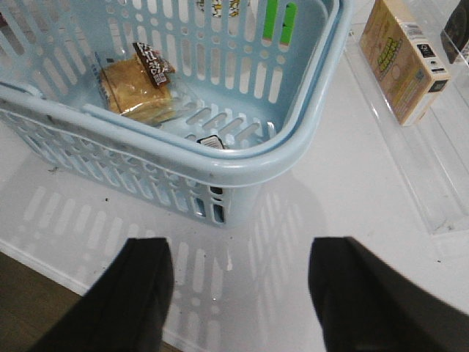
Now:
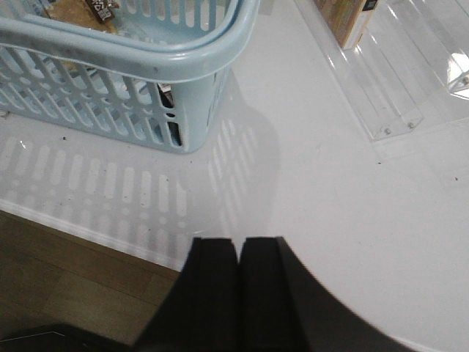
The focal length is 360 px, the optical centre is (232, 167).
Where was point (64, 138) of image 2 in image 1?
[106, 199]
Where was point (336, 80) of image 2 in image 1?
[393, 159]
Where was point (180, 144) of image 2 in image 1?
[222, 221]
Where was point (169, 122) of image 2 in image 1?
[215, 204]
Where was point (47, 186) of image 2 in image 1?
[84, 250]
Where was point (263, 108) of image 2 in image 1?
[311, 184]
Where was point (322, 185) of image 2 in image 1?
hidden
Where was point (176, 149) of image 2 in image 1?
[217, 224]
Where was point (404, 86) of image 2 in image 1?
[468, 173]
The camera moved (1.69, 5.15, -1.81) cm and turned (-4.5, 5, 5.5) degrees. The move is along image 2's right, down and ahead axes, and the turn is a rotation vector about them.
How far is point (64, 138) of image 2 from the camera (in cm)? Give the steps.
In image 1: (106, 199)
Lens distortion: small
With the camera's turn undone = (106, 199) rotated by (4.5, -5, -5.5) degrees = (73, 185)
Shift in y = 185 − 138 = 47 px
Pixels from centre = 185 − 167 = 18 px
Depth = (focal length × move down − pixels from centre × move ahead) / shift = (360 × 5.15 − 18 × (-1.81)) / 47 = (1854 − (-32.58)) / 47 = 1886.58 / 47 = 40.1 cm
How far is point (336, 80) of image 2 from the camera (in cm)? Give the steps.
In image 1: (393, 159)
Lens distortion: small
With the camera's turn undone = (393, 159) rotated by (4.5, -5, -5.5) degrees = (355, 118)
Shift in y = 118 − 80 = 38 px
Pixels from centre = 118 − 167 = -49 px
Depth = (focal length × move down − pixels from centre × move ahead) / shift = (360 × 5.15 − (-49) × (-1.81)) / 38 = (1854 − 88.69) / 38 = 1765.31 / 38 = 46.5 cm
